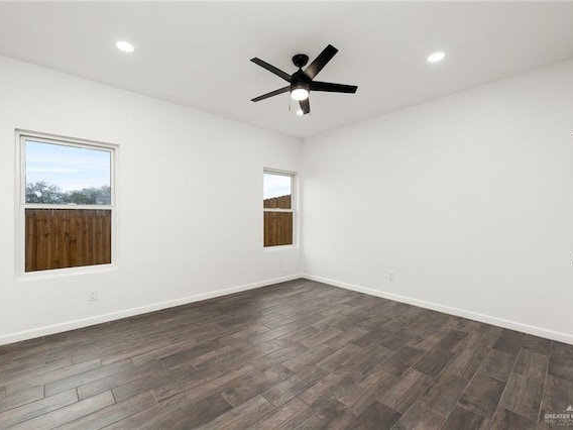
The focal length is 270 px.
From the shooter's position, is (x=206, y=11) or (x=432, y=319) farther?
(x=432, y=319)

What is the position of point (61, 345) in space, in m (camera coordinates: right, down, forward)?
(-2.16, 1.25, 2.57)

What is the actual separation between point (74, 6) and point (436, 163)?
4.03 metres

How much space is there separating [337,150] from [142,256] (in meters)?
3.51

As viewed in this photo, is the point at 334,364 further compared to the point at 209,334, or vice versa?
the point at 209,334

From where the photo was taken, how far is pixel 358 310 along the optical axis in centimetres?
365

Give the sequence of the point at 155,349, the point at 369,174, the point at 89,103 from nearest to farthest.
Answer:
the point at 155,349 → the point at 89,103 → the point at 369,174

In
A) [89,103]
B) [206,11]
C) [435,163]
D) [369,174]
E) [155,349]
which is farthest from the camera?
[369,174]

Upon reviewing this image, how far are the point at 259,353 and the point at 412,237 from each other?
265 cm

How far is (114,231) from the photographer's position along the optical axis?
3305mm

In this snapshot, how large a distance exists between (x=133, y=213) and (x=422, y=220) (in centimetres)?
380

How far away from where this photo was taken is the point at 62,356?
2374 millimetres

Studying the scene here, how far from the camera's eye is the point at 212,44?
247 centimetres

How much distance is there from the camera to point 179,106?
3771 millimetres

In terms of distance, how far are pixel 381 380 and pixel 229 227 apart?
2970mm

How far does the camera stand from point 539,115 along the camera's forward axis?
2939 millimetres

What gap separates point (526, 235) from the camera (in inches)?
119

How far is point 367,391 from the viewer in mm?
1985

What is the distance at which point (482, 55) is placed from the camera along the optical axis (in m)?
2.67

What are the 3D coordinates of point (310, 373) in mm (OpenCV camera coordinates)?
(185, 1264, 2187)

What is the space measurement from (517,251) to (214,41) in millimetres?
3764

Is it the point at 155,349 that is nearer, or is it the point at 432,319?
the point at 155,349

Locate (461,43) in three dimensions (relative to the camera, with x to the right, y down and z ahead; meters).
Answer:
(1.56, -1.52, 2.49)
